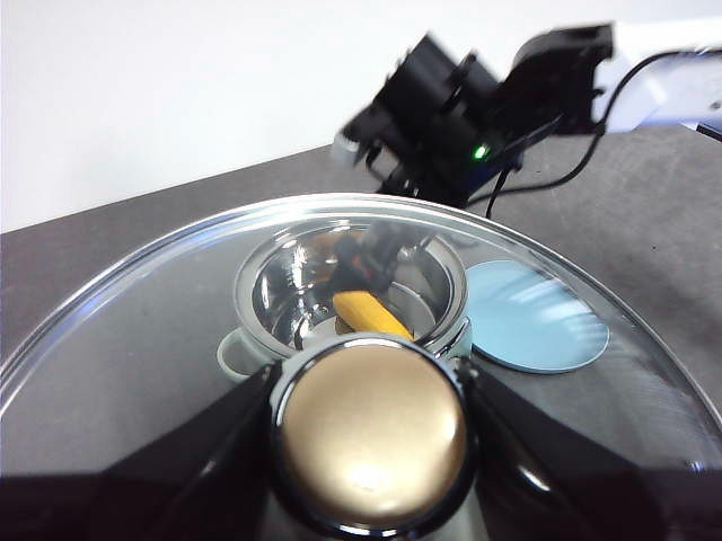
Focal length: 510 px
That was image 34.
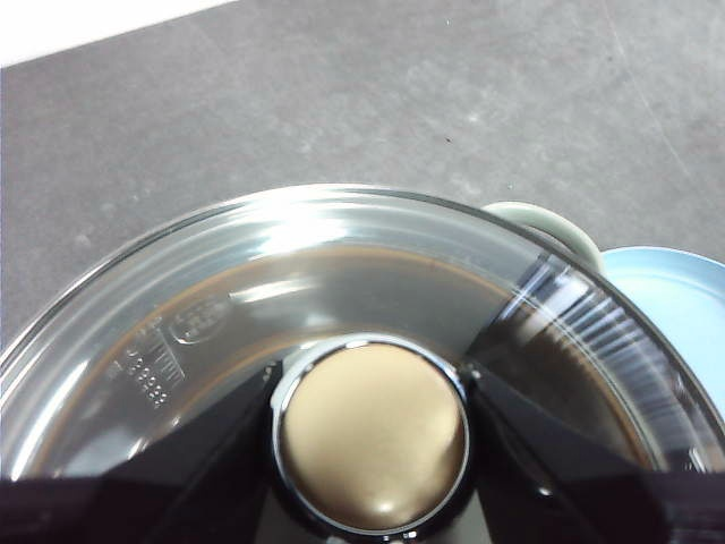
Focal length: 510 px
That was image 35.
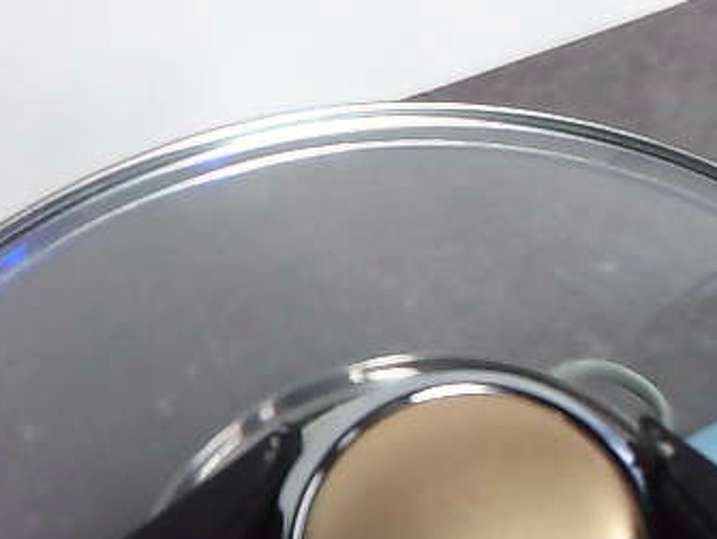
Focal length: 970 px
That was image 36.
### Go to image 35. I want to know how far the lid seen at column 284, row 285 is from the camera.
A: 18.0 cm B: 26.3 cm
A

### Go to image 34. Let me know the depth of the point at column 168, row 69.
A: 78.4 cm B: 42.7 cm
A

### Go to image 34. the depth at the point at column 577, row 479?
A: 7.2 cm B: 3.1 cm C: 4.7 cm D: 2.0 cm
A

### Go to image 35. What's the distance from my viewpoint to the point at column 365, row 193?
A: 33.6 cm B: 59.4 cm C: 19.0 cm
C

